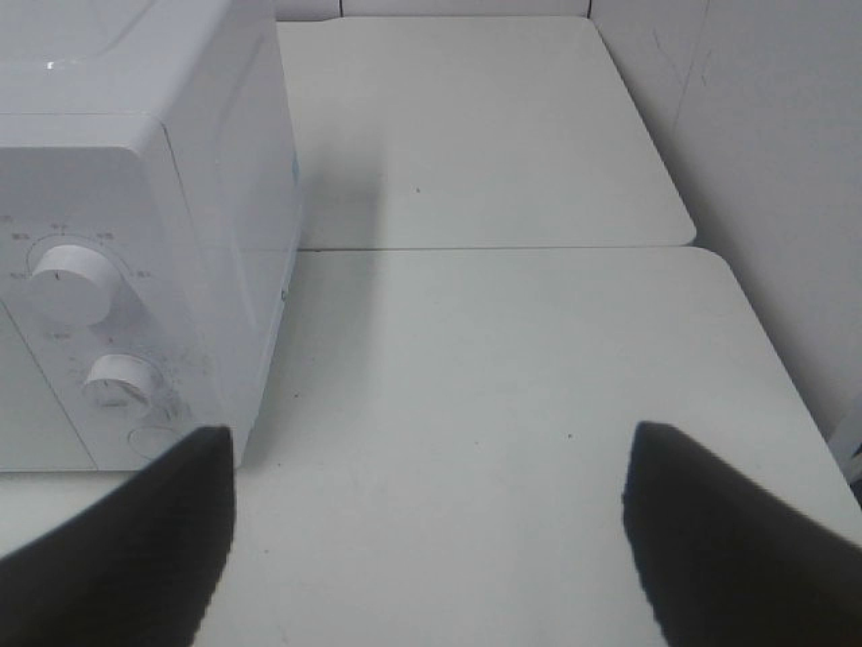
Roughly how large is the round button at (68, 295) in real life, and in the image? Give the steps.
Real size ≈ 4.0 cm
Endpoints: (56, 321), (92, 250)
Size in the image = √((92 - 56)² + (321 - 250)²) = 80 px
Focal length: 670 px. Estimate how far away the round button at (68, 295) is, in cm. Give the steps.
Depth = focal length · real size / size in the image = 670 · 4.0 / 80 = 33.5 cm
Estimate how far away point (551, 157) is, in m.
0.758
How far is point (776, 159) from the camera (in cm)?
56.7
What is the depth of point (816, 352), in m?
0.522
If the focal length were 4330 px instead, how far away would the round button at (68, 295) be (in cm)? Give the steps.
Depth = focal length · real size / size in the image = 4330 · 4.0 / 80 = 216.5 cm
